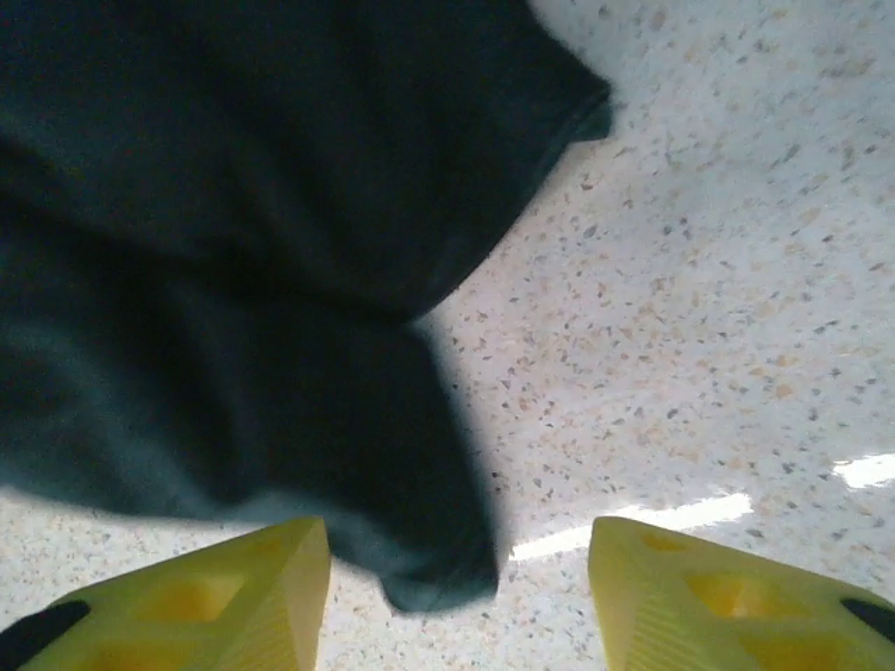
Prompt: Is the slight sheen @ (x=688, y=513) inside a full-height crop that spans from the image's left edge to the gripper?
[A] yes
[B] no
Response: B

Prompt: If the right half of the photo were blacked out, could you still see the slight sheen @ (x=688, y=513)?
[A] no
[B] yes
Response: A

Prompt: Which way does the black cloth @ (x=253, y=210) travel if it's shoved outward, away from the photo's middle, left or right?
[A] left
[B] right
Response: A

